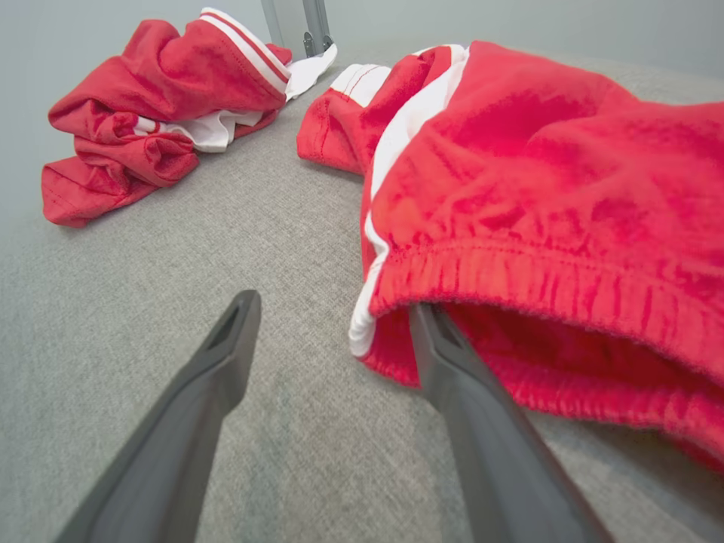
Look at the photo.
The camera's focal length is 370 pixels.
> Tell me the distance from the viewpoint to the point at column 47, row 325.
approx. 18.3 cm
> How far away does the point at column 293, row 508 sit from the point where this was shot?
approx. 10.7 cm
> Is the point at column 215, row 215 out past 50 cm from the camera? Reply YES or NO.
NO
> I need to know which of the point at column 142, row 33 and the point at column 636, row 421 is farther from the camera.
the point at column 142, row 33
